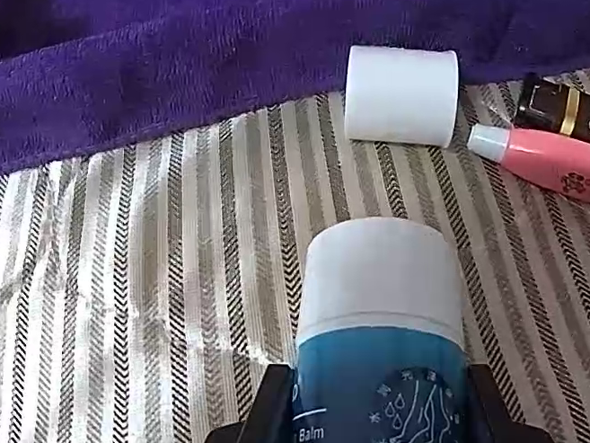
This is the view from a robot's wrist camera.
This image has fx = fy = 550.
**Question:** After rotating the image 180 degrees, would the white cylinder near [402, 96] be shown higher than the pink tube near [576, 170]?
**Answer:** No

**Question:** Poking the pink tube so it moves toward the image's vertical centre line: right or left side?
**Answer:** Right

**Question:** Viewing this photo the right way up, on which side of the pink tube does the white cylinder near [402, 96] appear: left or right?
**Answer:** Left

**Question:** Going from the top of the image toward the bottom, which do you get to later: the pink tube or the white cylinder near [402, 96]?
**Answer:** The pink tube

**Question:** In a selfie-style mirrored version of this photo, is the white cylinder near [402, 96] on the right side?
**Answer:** No

